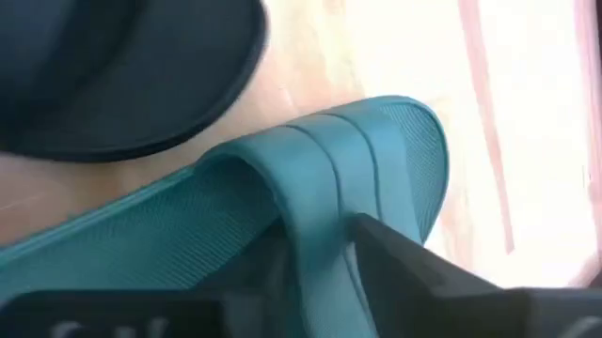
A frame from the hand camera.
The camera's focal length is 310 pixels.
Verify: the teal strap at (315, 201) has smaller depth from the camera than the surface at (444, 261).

No.

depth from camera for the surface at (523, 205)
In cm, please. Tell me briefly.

In camera coordinates, the surface at (523, 205) has a depth of 27.9 cm.

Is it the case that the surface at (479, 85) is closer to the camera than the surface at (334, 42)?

No.

